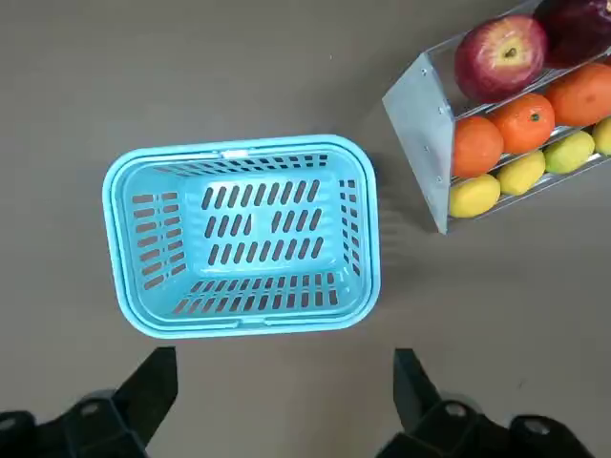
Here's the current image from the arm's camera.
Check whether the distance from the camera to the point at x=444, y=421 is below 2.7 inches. no
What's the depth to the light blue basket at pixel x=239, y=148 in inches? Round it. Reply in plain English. I'd estimate 17 inches.
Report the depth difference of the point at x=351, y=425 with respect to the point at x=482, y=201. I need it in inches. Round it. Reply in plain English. Close to 5 inches.
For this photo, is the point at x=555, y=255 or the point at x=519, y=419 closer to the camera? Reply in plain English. The point at x=519, y=419, it seems.
